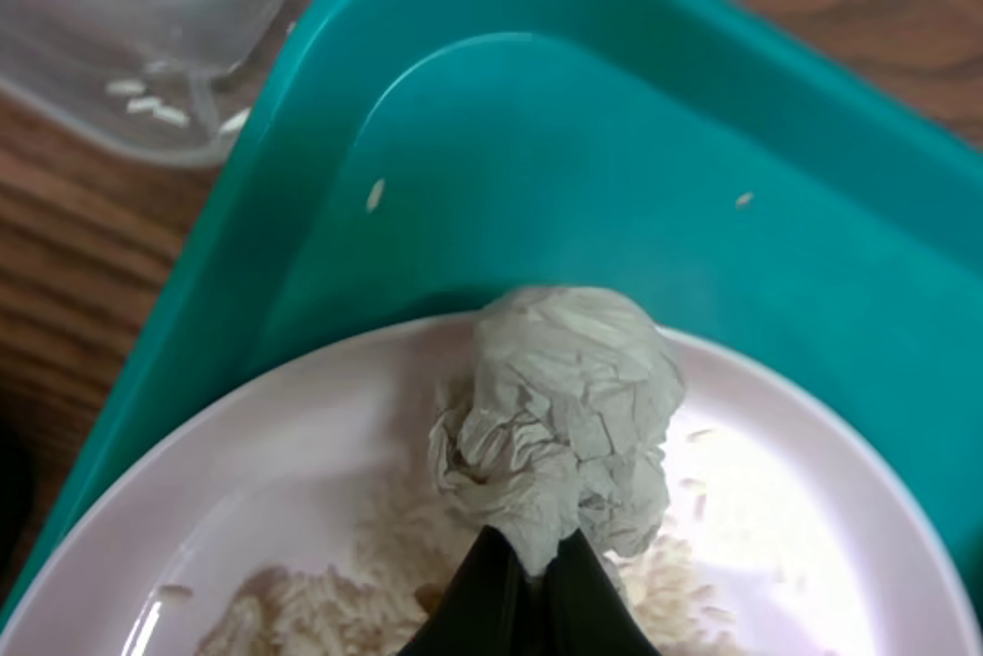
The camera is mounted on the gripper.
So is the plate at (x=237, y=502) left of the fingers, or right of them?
Left
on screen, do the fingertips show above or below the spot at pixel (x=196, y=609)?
Above
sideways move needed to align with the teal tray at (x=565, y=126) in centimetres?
Right by 0.7cm
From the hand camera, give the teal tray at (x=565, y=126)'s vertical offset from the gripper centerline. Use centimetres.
Up by 5.6cm
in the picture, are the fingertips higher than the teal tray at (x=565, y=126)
No
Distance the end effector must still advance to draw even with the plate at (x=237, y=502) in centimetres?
1.5cm
